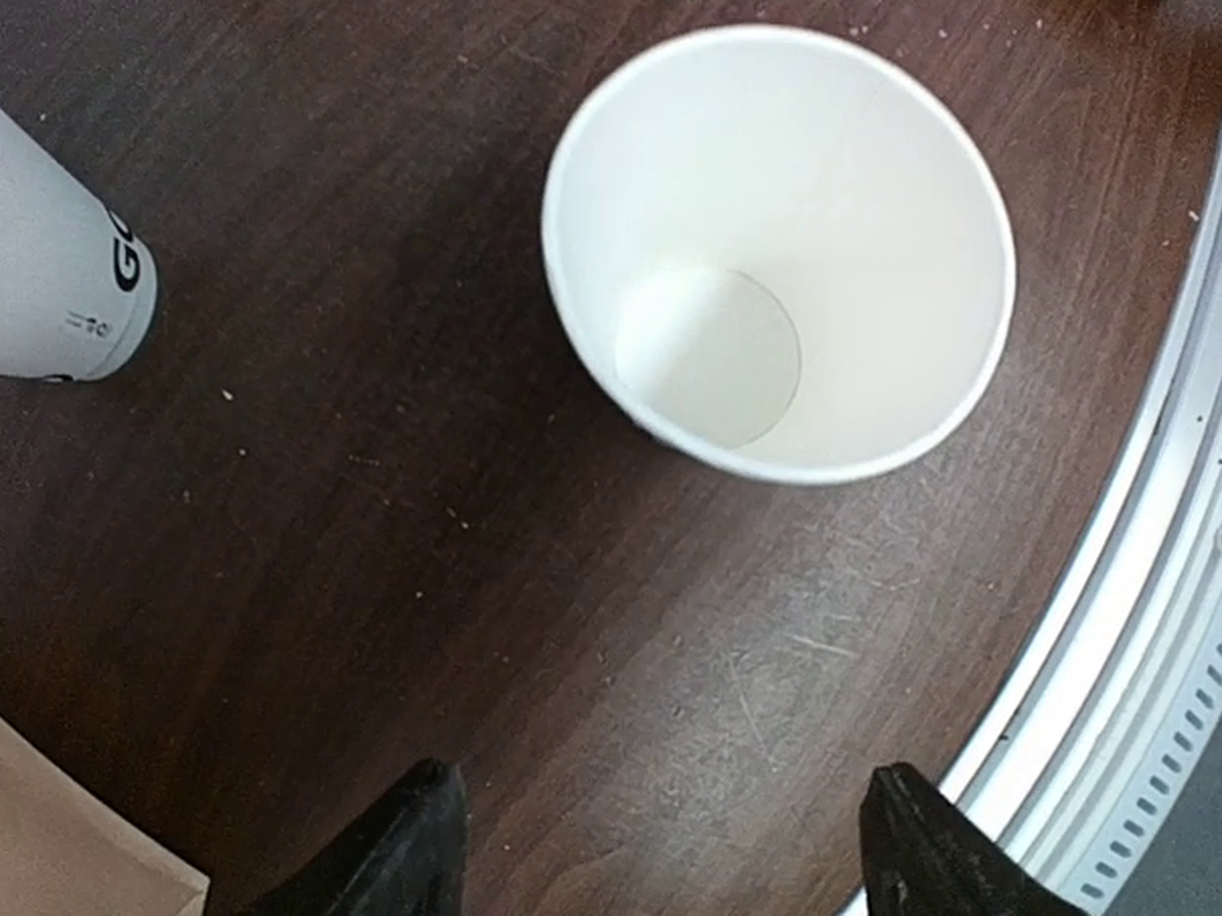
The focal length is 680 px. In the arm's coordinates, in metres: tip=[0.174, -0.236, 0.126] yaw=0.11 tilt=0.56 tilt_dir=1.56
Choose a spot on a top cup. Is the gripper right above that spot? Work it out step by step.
Top cup: at (777, 238)
Where the gripper would land: (637, 663)
Error right in the image ≈ 0.039 m
Error up in the image ≈ 0.126 m
Image right, in the arm's axes = (cos(yaw), sin(yaw)) = (cos(0.11), sin(0.11)) = (0.994, 0.110)
Image up, in the arm's axes = (-sin(yaw), cos(yaw)) = (-0.110, 0.994)
Move = error right × image right + error up × image up = 0.039 × (0.994, 0.110) + 0.126 × (-0.110, 0.994) = (0.025, 0.130) m
Goal = tip + move = (0.174, -0.236) + (0.025, 0.130) = (0.199, -0.106) m
Distance to move = √(0.025² + 0.130²) = 0.132 m
Lined up (within 0.02 m)? 0.132 ≥ 0.02, so no
